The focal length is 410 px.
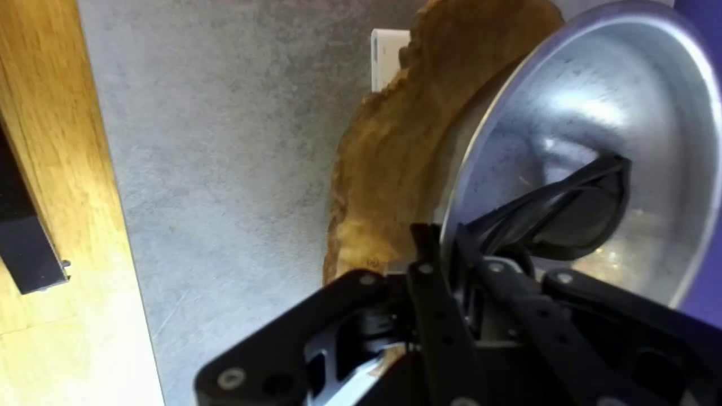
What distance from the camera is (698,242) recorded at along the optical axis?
0.212 metres

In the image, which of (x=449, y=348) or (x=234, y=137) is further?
(x=234, y=137)

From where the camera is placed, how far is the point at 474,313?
132 mm

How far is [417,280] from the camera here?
120 millimetres

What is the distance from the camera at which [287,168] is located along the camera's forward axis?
23.5 cm

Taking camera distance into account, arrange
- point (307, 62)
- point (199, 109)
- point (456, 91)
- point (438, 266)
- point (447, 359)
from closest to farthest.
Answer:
point (447, 359) < point (438, 266) < point (456, 91) < point (199, 109) < point (307, 62)

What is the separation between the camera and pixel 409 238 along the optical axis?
18.0cm

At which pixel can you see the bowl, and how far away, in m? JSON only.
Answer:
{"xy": [597, 101], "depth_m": 0.205}

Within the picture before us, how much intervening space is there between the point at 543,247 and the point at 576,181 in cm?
3.9

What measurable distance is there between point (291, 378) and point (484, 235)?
0.428 feet

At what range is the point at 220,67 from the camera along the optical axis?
208mm

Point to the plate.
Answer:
(378, 169)

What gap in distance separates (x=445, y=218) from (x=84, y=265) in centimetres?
103.8

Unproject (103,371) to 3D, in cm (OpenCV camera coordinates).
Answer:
(-62.7, 40.3, 100.1)

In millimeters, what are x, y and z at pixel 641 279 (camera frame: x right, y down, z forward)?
(152, 41, 226)

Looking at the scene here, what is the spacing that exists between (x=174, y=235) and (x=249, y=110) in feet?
0.249

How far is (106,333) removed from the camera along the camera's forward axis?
0.986 meters

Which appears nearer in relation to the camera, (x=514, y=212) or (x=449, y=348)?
(x=449, y=348)

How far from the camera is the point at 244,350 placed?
0.091m
